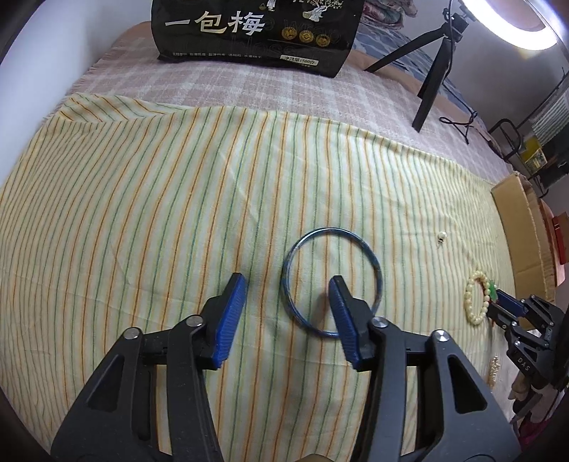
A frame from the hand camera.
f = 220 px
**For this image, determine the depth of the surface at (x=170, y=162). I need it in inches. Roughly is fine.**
5

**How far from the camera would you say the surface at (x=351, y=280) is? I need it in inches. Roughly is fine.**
5

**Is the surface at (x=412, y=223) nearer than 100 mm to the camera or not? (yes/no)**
no

